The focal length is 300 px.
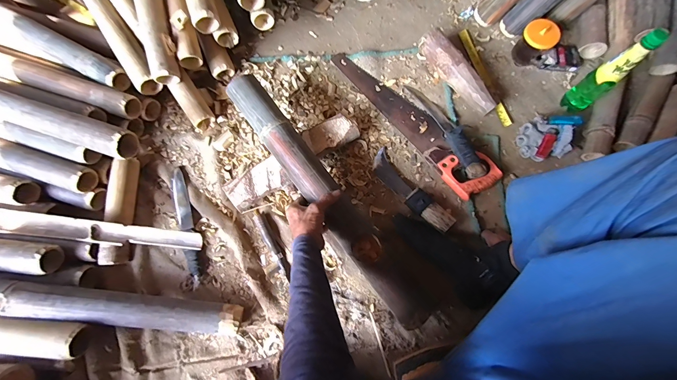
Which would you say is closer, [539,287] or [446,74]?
[539,287]

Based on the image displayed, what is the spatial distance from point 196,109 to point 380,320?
0.627 meters

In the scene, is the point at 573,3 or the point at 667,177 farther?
the point at 573,3

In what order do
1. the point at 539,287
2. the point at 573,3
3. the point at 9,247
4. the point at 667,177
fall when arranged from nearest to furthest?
the point at 667,177 < the point at 539,287 < the point at 9,247 < the point at 573,3

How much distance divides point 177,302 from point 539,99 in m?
0.955

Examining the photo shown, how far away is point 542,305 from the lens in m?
0.323

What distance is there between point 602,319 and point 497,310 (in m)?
0.101

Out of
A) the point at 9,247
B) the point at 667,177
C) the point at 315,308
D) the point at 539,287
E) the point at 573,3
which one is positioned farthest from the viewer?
the point at 573,3

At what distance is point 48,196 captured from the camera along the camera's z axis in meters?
0.650

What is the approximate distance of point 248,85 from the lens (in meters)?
0.618

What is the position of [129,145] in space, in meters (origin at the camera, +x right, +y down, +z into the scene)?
(-0.418, -0.088, 0.594)

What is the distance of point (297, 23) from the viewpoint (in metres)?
0.825

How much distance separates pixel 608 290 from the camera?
27.9 cm

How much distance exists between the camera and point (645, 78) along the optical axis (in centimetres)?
71.8

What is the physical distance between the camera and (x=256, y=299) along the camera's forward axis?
63.1 centimetres

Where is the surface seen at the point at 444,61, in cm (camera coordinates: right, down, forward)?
(25.6, -31.3, 72.1)

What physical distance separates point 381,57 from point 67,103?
72.9 cm

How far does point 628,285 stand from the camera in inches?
10.55

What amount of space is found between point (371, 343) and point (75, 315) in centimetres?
55.5

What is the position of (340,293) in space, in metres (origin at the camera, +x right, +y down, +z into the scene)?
(0.005, 0.221, 0.633)

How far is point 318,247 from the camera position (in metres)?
0.508

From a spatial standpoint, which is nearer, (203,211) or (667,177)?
(667,177)

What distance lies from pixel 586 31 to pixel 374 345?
93.3 cm
